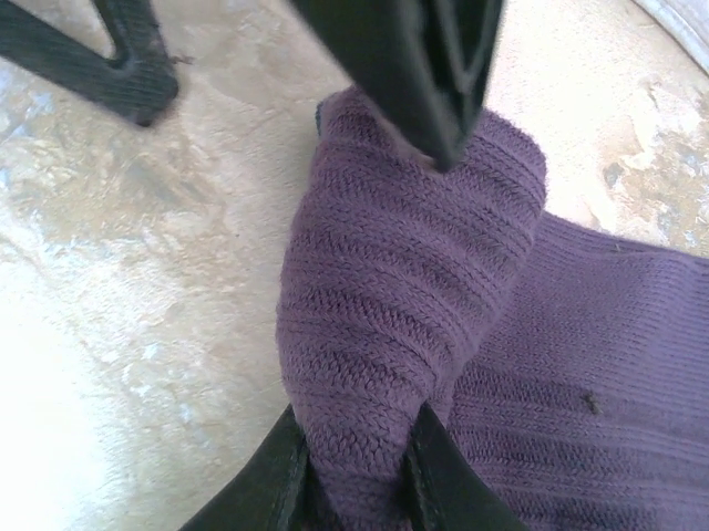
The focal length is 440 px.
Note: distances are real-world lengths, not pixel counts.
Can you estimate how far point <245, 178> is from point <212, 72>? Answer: Somewhere around 3.3 centimetres.
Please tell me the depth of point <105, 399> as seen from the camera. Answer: Maybe 9.1 centimetres.
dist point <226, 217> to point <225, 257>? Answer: It's about 1.0 centimetres.
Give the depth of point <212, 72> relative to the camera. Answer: Roughly 11.8 centimetres.
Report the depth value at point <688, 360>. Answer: Close to 11.5 centimetres.
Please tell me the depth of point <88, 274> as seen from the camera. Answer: Point <88, 274> sits about 9.7 centimetres away.
